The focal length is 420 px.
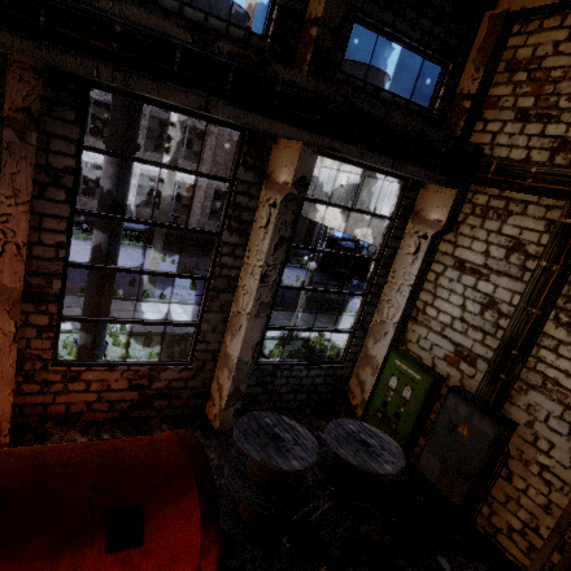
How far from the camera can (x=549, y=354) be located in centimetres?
837

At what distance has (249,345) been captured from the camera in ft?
28.6

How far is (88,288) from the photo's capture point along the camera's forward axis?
8434 mm

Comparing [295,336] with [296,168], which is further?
[295,336]

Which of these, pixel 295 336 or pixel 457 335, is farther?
pixel 295 336

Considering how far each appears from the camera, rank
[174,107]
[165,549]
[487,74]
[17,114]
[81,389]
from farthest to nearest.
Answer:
[487,74] → [81,389] → [174,107] → [17,114] → [165,549]

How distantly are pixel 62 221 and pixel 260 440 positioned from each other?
508 centimetres

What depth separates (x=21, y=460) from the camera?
14.4ft

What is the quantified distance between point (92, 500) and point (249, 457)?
137 inches

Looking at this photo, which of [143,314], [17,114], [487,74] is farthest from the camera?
[143,314]

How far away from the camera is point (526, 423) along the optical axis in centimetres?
857

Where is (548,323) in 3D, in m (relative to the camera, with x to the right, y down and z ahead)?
(4.93, 0.74, 8.44)

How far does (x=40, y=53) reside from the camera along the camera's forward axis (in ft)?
16.6

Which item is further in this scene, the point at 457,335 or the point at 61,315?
the point at 457,335

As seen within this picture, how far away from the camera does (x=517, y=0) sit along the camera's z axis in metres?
9.14

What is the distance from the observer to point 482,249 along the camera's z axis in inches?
380

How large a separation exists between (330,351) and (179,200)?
22.0m

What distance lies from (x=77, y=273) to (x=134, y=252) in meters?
5.71

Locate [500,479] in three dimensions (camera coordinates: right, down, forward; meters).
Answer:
(4.29, 3.95, 8.85)

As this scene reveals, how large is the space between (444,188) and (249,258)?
4.94 m

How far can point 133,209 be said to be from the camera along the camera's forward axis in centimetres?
2571

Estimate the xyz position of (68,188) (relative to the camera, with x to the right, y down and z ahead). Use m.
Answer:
(-3.64, -1.61, 6.61)

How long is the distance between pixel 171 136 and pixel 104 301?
30139mm
